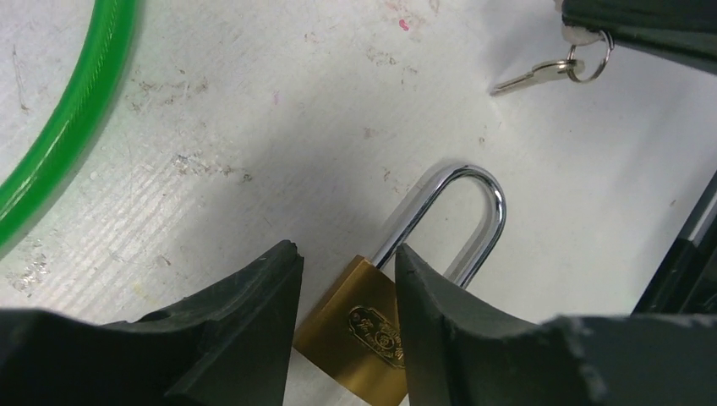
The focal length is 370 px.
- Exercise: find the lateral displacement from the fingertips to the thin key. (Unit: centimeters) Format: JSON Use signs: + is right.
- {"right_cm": 8.3}
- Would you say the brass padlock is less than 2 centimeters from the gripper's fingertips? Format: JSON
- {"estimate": false}
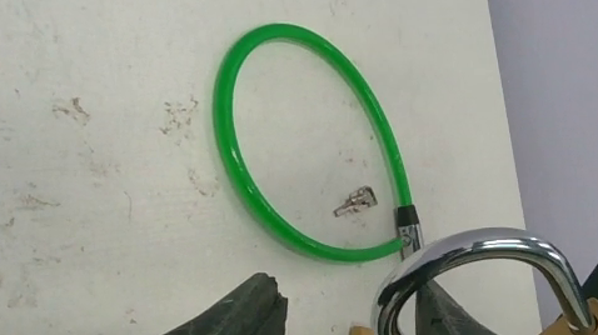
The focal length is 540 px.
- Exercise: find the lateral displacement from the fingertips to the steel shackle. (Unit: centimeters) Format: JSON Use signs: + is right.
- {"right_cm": 3.6}
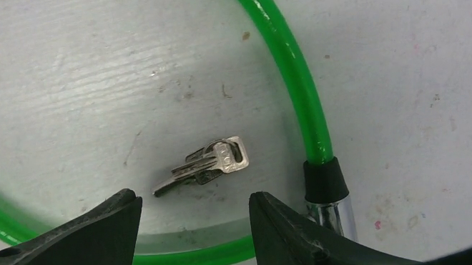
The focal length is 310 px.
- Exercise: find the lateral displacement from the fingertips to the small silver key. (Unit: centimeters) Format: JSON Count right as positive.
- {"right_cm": 1.4}
